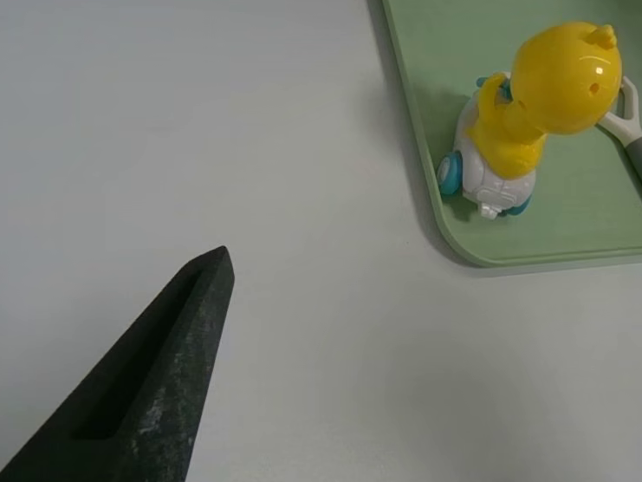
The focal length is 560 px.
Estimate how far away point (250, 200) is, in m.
0.298
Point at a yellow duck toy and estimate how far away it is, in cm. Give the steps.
Pixel: (555, 95)
Edge pixels: (462, 191), (603, 26)
Span in pixels = sqrt((603 - 462)^2 + (191 - 26)^2) = 217 px
Physical span: about 10.9 cm
Depth = focal length * physical span / span in pixels = 560 * 10.9 / 217 = 28.1 cm
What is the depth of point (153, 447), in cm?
8.0
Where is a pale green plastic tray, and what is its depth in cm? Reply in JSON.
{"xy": [467, 16], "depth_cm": 40.6}
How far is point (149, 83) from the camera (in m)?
0.296
